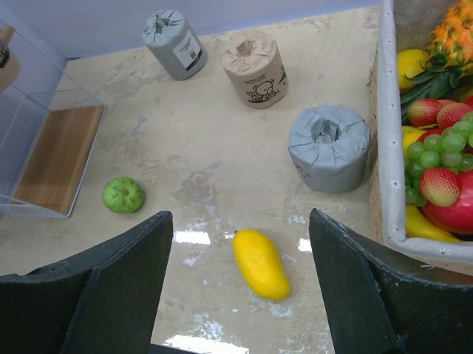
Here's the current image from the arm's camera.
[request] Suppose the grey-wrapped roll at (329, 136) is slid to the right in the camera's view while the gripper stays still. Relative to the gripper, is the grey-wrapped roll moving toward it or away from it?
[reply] away from it
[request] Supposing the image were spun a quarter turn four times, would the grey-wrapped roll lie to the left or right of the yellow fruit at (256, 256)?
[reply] right
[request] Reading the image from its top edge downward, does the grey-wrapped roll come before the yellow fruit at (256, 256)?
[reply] yes
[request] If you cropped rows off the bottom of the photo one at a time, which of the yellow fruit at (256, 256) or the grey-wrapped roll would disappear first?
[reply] the yellow fruit
